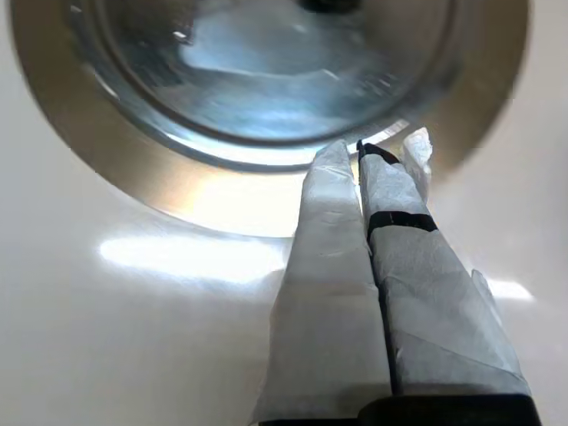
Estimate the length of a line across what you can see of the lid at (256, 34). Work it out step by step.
Real span ≈ 22.1 cm
Edge pixels: (77, 34), (459, 34)
Apparent span = 459 - 77 = 382 px
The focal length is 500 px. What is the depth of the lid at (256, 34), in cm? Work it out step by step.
Depth = focal length · real span / apparent span = 500 · 22.1 / 382 = 28.9 cm
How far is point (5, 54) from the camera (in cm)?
27.7
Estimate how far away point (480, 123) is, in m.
0.291
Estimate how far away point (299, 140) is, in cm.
27.8
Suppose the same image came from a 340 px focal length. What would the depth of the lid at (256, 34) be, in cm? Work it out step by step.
Depth = focal length · real span / apparent span = 340 · 22.1 / 382 = 19.7 cm
